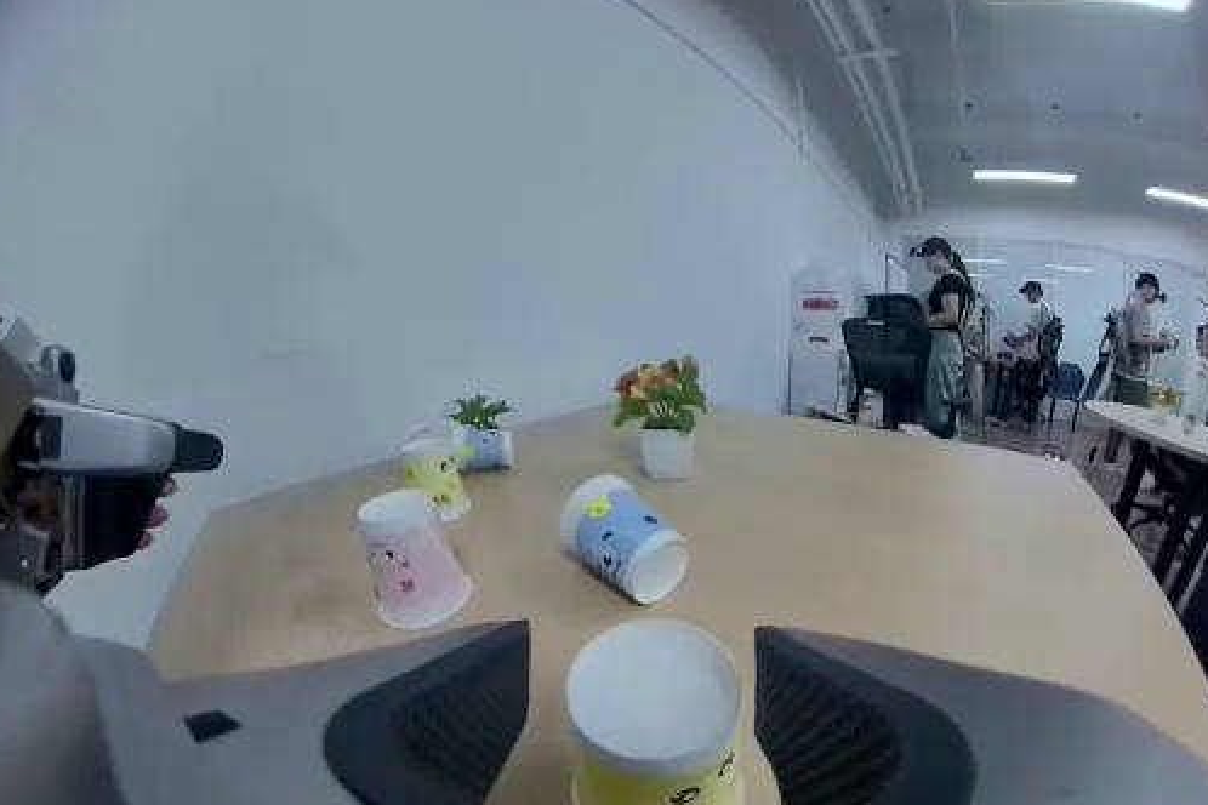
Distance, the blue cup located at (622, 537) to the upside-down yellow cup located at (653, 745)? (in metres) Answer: ~0.174m
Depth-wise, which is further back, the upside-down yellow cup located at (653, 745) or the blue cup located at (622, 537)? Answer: The blue cup
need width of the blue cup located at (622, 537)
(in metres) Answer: ~0.061m
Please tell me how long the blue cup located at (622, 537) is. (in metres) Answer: ~0.103m
